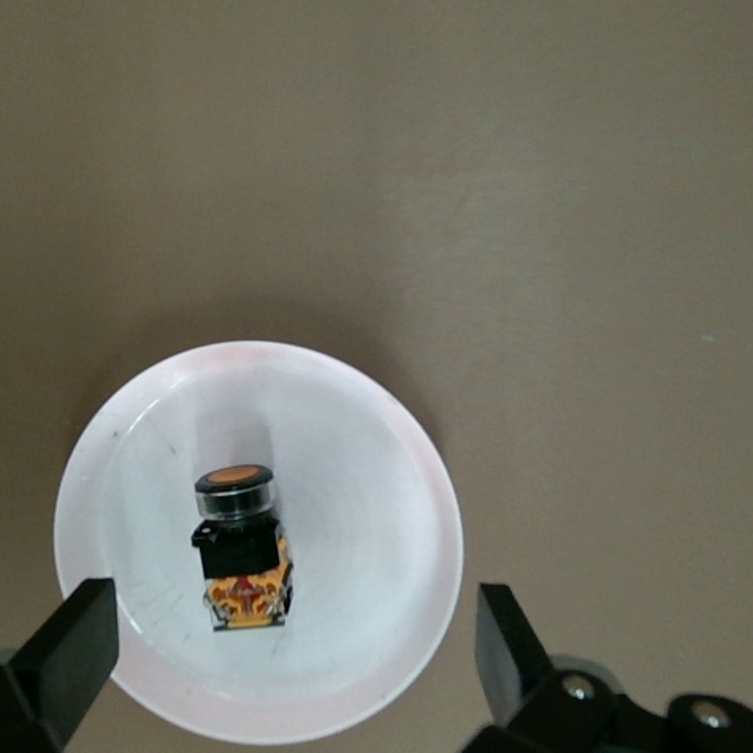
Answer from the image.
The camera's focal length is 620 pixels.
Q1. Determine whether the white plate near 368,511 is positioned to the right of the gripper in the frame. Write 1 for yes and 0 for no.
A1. 1

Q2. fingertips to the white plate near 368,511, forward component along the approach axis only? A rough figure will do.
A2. about 11 centimetres

